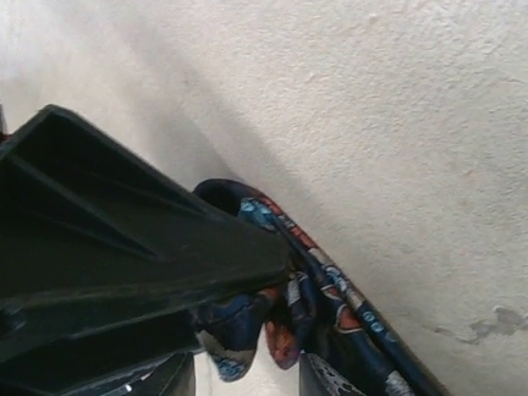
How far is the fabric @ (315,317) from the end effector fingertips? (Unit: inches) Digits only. 1
